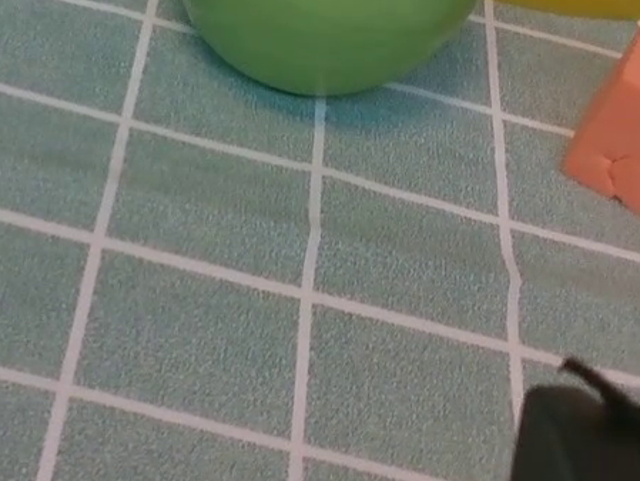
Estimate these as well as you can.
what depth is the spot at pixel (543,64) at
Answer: Approx. 37.3 cm
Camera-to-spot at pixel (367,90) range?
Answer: Approx. 34.1 cm
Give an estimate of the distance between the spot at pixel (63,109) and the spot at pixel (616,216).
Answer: Approx. 14.2 cm
